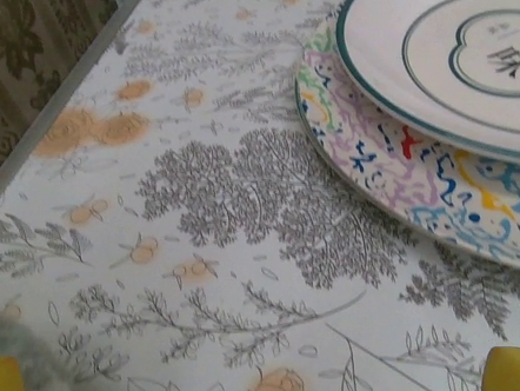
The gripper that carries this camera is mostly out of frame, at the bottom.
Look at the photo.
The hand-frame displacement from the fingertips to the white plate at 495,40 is 138 mm to the right, 45 mm up and 196 mm forward.
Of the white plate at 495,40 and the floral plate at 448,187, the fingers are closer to the floral plate.
